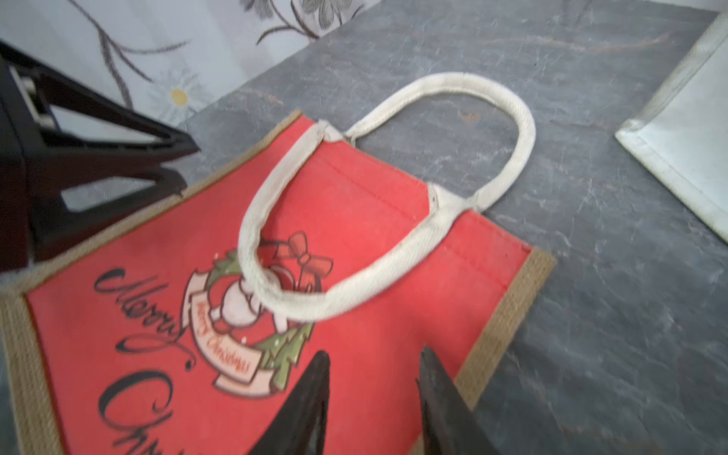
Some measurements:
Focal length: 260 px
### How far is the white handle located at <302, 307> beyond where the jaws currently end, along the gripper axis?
0.056m

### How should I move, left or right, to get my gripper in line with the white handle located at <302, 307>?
left

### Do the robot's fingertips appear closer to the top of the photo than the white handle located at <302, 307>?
no

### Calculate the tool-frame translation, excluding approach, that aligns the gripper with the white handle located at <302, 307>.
left: 0.043m; down: 0.026m

